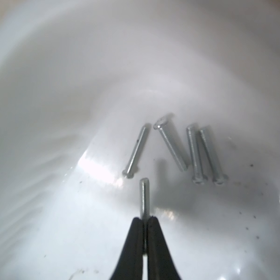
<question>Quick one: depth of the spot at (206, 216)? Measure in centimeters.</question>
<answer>10.8 cm</answer>
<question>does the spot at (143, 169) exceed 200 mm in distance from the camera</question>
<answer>No</answer>
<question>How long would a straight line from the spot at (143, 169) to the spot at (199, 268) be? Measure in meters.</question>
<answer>0.082 m</answer>
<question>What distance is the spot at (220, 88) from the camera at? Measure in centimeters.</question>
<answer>9.1 cm</answer>
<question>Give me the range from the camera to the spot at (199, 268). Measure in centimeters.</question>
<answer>11.6 cm</answer>
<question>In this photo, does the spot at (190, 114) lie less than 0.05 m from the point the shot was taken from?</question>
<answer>No</answer>
